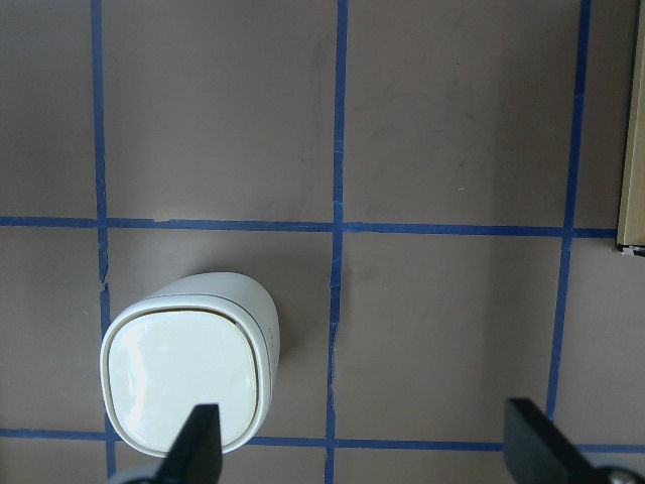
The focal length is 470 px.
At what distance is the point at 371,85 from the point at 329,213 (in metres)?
0.133

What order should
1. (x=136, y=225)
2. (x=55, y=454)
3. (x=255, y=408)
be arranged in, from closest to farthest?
1. (x=255, y=408)
2. (x=136, y=225)
3. (x=55, y=454)

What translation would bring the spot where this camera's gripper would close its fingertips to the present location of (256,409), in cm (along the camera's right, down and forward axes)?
(-6.7, 7.4, 20.5)

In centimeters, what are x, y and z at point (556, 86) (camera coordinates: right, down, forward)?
(22.4, -15.0, 45.6)

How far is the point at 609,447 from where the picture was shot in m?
0.507

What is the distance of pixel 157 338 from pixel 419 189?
28.1 centimetres

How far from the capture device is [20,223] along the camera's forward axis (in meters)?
0.480

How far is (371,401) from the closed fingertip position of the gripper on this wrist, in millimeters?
365

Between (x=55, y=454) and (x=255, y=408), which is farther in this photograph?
(x=55, y=454)

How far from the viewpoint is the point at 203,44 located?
45.5 cm

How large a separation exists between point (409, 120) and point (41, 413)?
507 millimetres

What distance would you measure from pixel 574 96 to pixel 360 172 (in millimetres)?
224

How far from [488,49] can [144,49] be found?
336 mm

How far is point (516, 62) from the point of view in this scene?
0.454 metres

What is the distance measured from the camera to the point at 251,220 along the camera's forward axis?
0.479 m

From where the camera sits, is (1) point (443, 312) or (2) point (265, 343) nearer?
(2) point (265, 343)

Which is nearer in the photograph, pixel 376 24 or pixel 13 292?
pixel 376 24

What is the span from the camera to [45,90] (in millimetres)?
459

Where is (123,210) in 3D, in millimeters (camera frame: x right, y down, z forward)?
(-211, -29, 478)

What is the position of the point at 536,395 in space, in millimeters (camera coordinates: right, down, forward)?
(224, 169, 500)

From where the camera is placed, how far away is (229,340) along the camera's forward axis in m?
0.355

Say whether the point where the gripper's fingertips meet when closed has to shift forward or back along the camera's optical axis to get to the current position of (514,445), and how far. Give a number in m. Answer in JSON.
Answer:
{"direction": "back", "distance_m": 0.022}

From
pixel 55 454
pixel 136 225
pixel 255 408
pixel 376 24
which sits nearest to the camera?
pixel 255 408

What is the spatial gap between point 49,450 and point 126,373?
0.257 meters

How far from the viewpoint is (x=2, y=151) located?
1.536 ft

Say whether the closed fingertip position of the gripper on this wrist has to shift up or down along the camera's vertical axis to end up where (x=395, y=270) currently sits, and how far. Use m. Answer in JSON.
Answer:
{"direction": "up", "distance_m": 0.027}

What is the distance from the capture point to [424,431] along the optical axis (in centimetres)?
50.7
